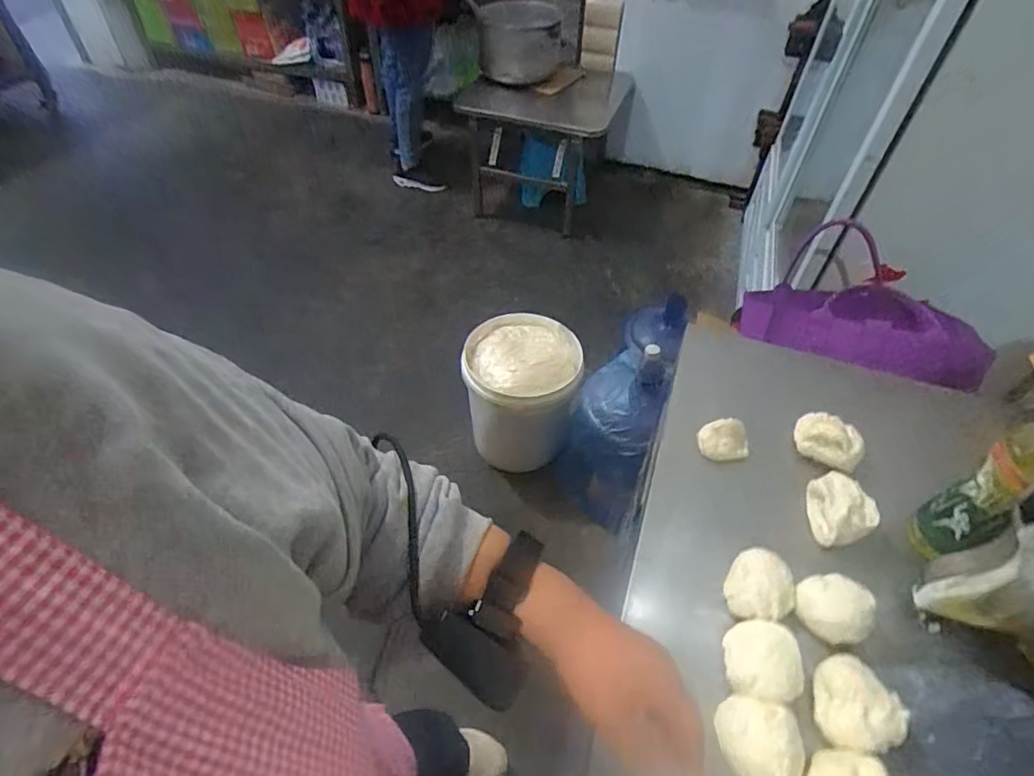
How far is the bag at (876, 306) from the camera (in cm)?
92.5
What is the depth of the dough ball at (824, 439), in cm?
68.0
